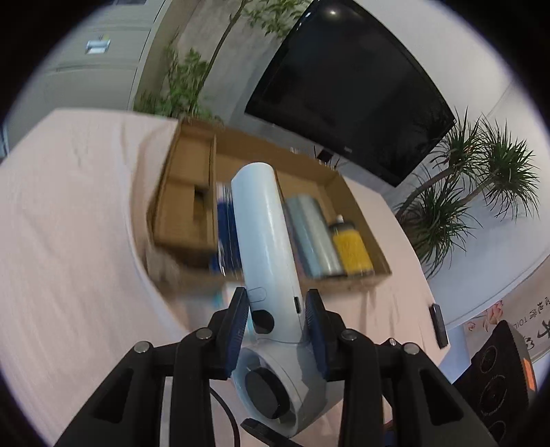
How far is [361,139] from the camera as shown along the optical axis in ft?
3.041

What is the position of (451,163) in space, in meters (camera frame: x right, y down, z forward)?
(1.137, -0.471, 0.962)

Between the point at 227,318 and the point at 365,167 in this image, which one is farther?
the point at 365,167

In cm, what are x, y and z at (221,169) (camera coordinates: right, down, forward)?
(-12.5, -14.8, 44.3)

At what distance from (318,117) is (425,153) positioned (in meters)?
0.781

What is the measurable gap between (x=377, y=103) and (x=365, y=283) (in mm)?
859

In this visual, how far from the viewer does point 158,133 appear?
412 mm

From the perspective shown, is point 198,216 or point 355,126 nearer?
point 198,216

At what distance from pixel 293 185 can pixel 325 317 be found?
0.489 metres

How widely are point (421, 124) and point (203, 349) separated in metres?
1.319

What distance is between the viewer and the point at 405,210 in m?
1.396

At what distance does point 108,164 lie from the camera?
0.295 meters

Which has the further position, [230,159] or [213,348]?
[230,159]

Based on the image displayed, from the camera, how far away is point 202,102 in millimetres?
879

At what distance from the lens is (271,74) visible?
2.080 feet

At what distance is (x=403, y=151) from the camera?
100.2cm

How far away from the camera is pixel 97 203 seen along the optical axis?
0.249 metres
